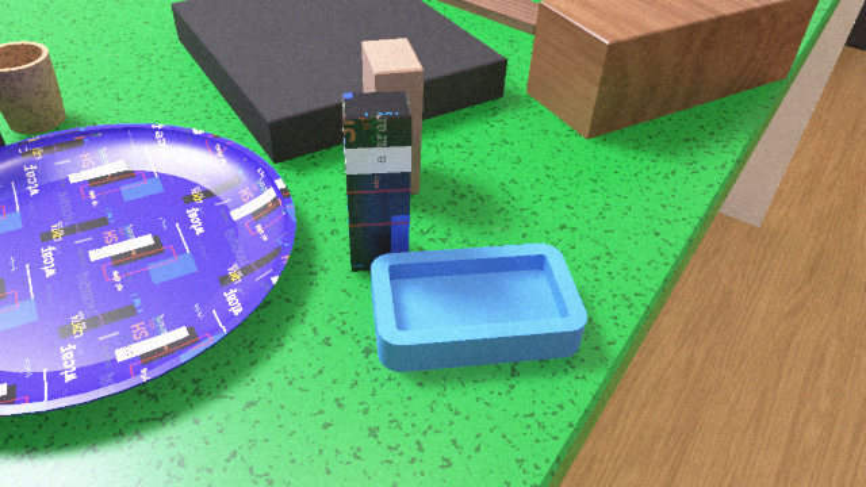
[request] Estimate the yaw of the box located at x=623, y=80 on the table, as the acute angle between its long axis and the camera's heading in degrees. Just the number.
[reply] 58
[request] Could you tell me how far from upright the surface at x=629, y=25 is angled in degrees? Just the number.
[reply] 90
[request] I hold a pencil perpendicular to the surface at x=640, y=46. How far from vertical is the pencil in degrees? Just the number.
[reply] 90
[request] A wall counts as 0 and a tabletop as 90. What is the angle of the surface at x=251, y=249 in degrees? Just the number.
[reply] 74
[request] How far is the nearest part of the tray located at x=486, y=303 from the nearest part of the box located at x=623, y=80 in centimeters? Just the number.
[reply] 10.4
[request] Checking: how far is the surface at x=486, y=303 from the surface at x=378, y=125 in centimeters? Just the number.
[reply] 7.6
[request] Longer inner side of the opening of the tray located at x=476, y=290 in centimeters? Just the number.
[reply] 6.1
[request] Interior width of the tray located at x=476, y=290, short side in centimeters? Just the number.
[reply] 3.3
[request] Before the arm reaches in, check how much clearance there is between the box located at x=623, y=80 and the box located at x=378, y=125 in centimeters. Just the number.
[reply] 12.2
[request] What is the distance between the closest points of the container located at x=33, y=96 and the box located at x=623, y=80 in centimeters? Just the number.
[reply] 23.9
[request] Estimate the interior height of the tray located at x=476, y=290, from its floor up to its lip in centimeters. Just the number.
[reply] 0.8
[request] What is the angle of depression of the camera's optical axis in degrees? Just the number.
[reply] 41
